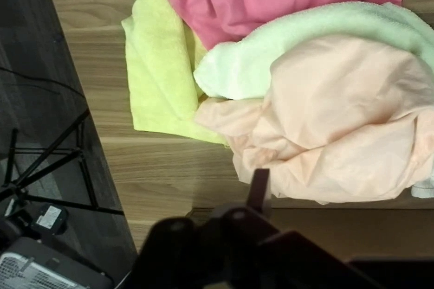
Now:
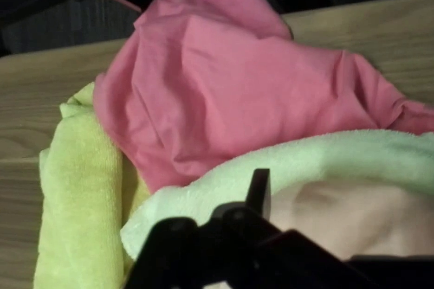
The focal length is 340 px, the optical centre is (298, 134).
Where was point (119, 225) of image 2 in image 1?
[190, 69]
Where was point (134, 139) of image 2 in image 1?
[190, 11]
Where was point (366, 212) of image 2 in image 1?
[348, 49]
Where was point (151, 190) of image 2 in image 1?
[206, 46]
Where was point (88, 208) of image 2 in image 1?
[170, 59]
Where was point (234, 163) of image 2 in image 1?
[268, 26]
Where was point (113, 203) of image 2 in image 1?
[184, 55]
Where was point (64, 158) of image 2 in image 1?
[147, 26]
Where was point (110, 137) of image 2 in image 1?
[175, 10]
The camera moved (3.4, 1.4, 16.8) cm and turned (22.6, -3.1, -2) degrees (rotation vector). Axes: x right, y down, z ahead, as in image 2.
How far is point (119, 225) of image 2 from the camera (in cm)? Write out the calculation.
In image 1: (190, 69)
Lens distortion: small
Without the rotation = (190, 69) rotated by (-22.6, 3.1, 2) degrees = (210, 201)
Disparity in x = 210 - 119 = 91 px
Pixels from centre = 210 - 298 = -88 px
Depth = (focal length * move right - pixels from centre * move ahead) / disparity = (340 * 3.4 - (-88) * 16.8) / 91 = (1156 - (-1478.4)) / 91 = 2634.4 / 91 = 28.9 cm
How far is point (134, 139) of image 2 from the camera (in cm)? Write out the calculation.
In image 1: (190, 11)
Lens distortion: small
Without the rotation = (190, 11) rotated by (-22.6, 3.1, 2) degrees = (218, 148)
Disparity in x = 218 - 134 = 84 px
Pixels from centre = 218 - 298 = -80 px
Depth = (focal length * move right - pixels from centre * move ahead) / disparity = (340 * 3.4 - (-80) * 16.8) / 84 = (1156 - (-1344)) / 84 = 2500 / 84 = 29.8 cm
